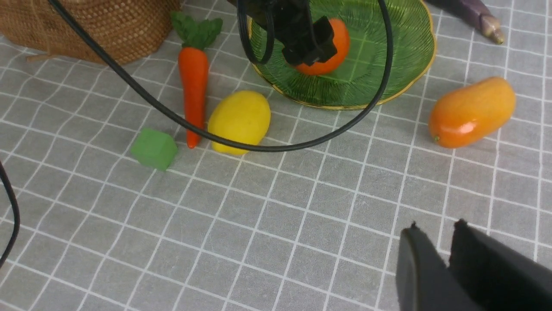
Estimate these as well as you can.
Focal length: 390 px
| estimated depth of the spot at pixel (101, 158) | 499 mm. |
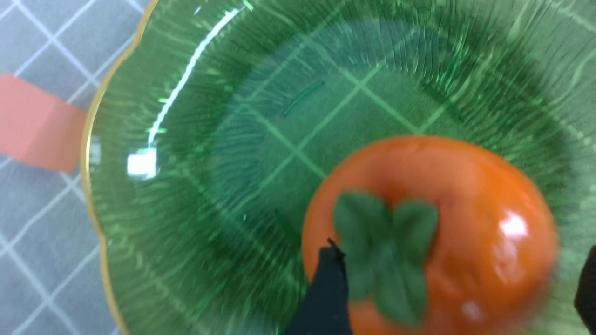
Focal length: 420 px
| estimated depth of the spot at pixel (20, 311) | 234 mm. |
